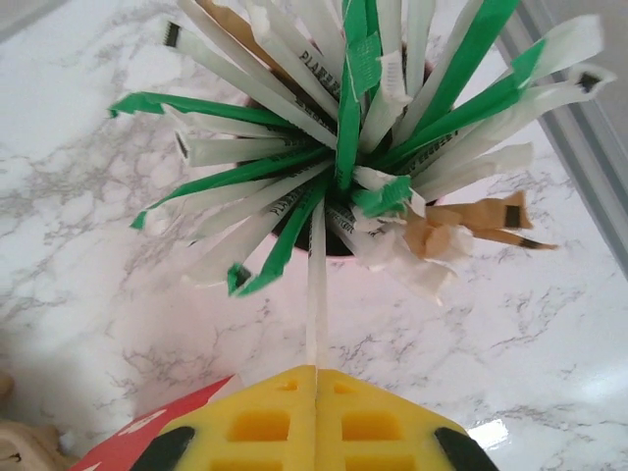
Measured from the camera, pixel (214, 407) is 0.070 m away.
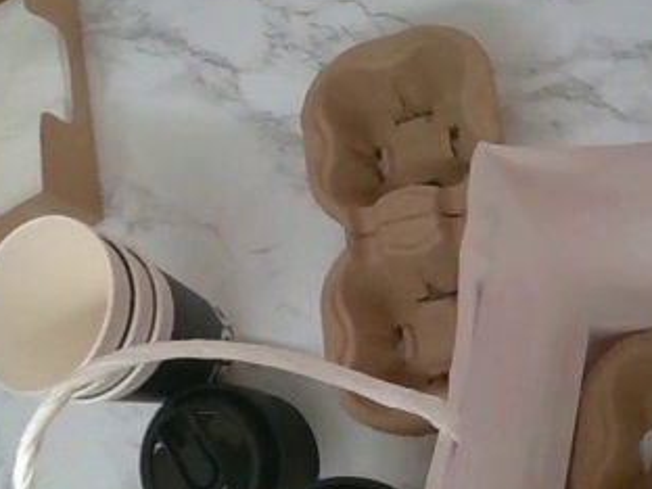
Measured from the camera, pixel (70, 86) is 0.596 m away.
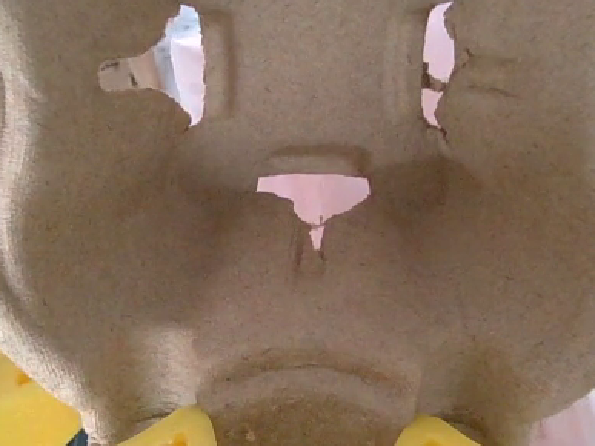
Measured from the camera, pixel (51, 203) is 0.084 m away.
